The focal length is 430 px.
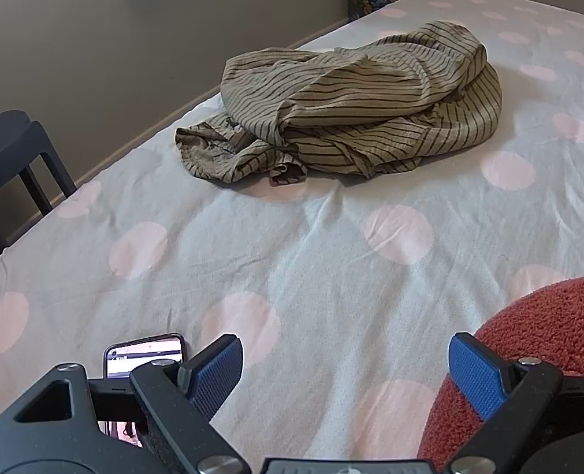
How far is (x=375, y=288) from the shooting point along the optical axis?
0.343m

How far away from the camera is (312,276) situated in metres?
0.358

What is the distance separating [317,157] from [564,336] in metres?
0.355

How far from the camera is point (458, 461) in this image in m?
0.058

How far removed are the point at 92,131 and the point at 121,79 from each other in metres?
0.191

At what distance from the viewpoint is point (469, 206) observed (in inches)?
15.74

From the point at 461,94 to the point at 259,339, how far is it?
443mm

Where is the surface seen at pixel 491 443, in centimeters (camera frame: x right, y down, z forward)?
(3.3, 3.6, 6.2)

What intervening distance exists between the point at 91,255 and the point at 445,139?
404 mm

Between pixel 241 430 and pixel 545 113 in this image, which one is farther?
pixel 545 113

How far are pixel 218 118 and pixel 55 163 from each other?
525mm

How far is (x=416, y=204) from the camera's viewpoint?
1.343 feet

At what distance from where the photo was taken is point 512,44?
0.725 m

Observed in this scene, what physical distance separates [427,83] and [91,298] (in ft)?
1.533

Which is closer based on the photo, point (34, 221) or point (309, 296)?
point (309, 296)

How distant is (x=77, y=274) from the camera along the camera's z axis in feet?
1.278

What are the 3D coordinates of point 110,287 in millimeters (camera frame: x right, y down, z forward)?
(-170, 46, 373)

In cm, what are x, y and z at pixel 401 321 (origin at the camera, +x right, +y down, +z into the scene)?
(8.3, 6.5, 31.8)

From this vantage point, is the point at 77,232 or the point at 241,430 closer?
the point at 241,430

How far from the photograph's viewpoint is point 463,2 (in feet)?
3.206

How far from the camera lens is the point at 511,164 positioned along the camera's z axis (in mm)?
444

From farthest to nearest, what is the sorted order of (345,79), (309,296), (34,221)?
(34,221) > (345,79) > (309,296)

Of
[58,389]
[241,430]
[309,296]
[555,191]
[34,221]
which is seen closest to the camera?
[58,389]
